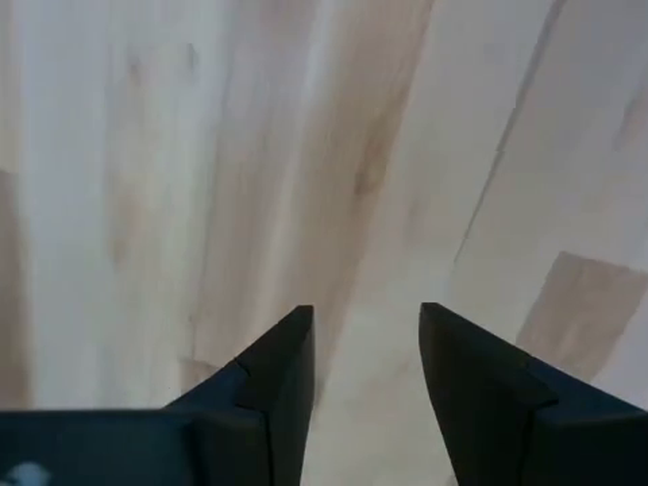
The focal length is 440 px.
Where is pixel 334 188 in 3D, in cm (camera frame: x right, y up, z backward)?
(0.5, 2.5, -20.1)

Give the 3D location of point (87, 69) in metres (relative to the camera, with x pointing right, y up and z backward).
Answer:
(-0.107, 0.078, -0.196)

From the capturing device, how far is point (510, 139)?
7.30 inches

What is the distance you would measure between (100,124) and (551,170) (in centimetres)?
20.5

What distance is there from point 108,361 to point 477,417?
0.772 ft

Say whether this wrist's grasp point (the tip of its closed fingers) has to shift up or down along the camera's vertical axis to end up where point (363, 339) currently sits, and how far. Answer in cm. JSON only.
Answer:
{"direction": "down", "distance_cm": 3.0}

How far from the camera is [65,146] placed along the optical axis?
0.210 meters

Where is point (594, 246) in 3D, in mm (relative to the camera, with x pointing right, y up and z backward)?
(123, -2, -197)

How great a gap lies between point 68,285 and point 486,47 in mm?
236

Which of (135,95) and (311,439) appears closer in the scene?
(135,95)

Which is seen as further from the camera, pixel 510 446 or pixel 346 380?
pixel 346 380

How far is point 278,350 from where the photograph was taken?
0.078 meters

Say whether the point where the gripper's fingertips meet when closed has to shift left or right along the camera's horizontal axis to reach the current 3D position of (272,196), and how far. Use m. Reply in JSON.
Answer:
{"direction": "left", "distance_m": 0.035}

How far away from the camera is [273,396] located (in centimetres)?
6.2

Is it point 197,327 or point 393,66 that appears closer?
point 393,66

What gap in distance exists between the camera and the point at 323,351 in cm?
23.2

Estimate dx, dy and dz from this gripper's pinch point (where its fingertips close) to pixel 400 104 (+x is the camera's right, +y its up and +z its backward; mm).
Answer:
(22, 79, -76)

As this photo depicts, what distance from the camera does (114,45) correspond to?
0.626ft

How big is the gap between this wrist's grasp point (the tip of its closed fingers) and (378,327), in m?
0.117

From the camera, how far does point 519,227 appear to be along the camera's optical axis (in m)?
0.198

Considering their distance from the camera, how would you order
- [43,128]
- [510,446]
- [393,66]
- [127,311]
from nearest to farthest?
[510,446] → [393,66] → [43,128] → [127,311]

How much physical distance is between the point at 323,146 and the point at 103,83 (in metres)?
0.104

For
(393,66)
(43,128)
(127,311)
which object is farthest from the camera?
(127,311)

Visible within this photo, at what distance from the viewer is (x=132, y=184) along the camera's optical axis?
0.696ft

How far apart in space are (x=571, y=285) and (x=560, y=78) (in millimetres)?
93

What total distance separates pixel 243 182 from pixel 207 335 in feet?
0.290

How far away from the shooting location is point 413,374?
23.1cm
